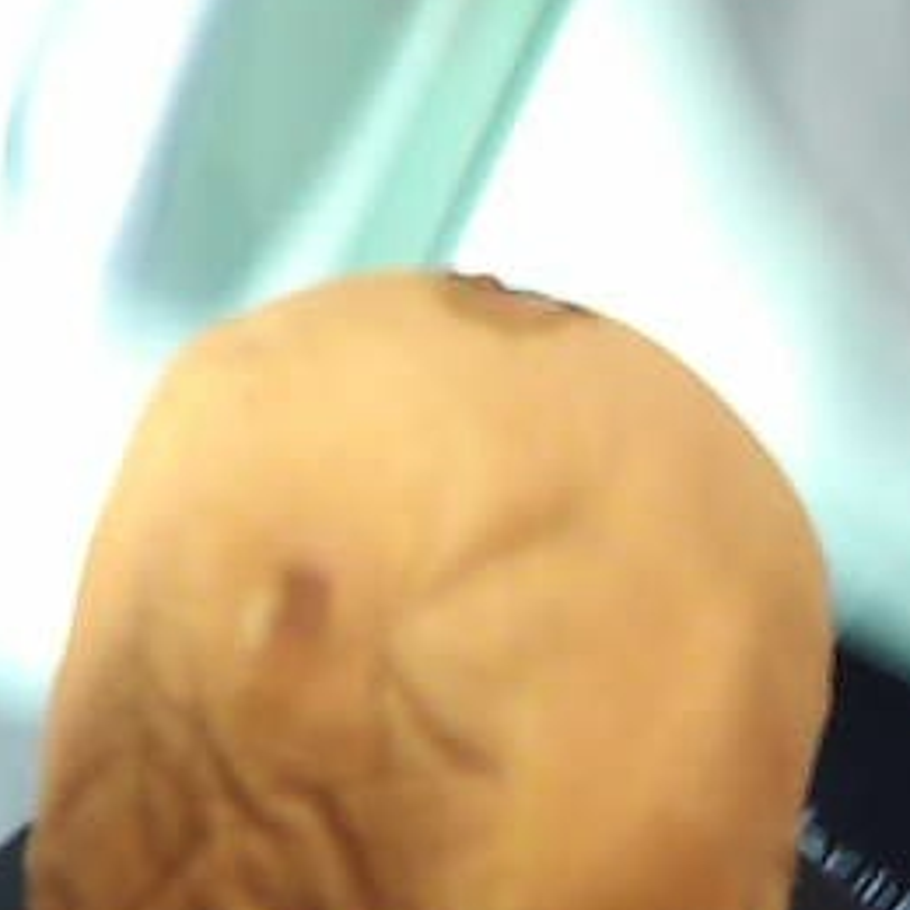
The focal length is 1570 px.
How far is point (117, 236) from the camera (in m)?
0.19
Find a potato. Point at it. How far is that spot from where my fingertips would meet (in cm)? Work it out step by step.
Where the fingertips would meet: at (387, 832), depth ~ 12.3 cm
Potato: at (435, 792), depth ~ 7.9 cm
Forward = object depth - fingertip depth = 7.9 - 12.3 = -4.4 cm
Right of the fingertips ~ 0.2 cm
Down from the fingertips ~ -1.3 cm
Total distance = sqrt(forward**2 + right**2 + down**2) = sqrt((-4.4)**2 + 0.2**2 + (-1.3)**2) = 4.6 cm
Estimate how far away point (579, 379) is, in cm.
8.8
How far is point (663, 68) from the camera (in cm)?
22.0
